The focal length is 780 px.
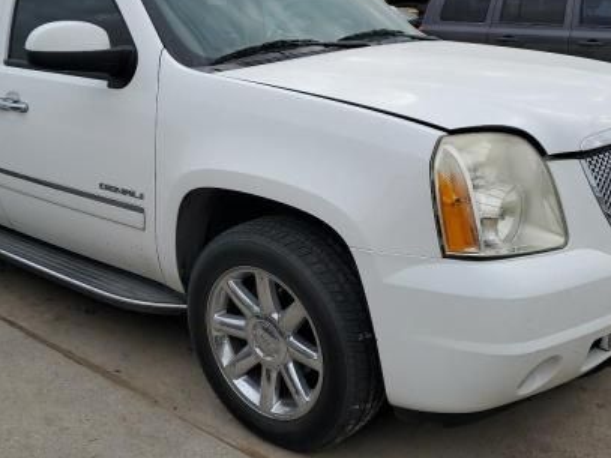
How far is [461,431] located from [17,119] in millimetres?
2330

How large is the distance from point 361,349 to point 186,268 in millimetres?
909

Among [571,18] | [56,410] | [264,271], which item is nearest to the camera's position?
[264,271]

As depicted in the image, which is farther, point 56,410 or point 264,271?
point 56,410

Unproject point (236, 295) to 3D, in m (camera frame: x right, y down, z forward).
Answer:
(-0.25, 0.23, 2.79)

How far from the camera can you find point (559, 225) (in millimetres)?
2352

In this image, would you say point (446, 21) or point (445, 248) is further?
point (446, 21)

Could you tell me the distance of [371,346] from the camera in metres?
2.50

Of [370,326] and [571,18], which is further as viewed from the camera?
[571,18]

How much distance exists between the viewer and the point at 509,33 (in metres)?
8.60

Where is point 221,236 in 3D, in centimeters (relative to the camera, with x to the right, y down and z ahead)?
(-30, 3, 279)

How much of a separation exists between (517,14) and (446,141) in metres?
6.97

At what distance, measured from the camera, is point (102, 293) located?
3211mm

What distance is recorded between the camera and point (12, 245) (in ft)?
12.6

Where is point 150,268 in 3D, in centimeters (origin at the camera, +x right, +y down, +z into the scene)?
(-64, 16, 320)

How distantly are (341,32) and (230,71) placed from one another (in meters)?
0.86

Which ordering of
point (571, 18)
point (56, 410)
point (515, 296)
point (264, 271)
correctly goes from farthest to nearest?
point (571, 18), point (56, 410), point (264, 271), point (515, 296)

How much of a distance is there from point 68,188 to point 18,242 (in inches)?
29.1

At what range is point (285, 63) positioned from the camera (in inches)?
116

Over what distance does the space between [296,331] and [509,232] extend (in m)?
0.80

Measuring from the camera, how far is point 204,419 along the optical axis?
10.1 feet

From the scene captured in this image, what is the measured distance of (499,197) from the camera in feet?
7.53

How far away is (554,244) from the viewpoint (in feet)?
7.63
